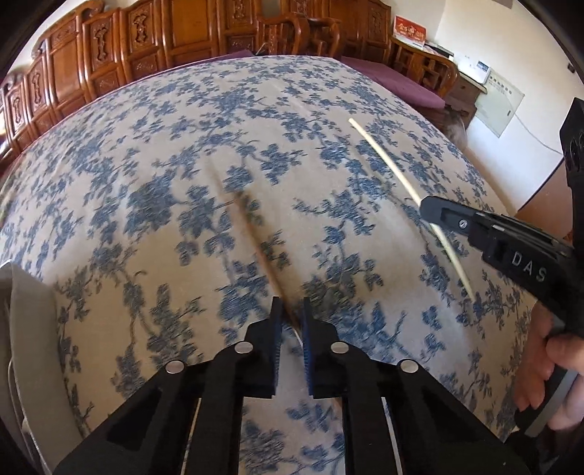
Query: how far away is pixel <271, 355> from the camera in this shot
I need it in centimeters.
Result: 7.8 cm
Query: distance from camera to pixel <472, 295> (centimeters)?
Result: 14.5 cm
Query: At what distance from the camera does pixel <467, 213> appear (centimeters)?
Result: 10.6 cm
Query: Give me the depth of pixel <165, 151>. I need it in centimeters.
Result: 19.4 cm
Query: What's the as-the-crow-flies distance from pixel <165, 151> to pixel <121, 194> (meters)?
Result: 0.066 m
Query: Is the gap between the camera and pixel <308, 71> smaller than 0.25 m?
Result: No
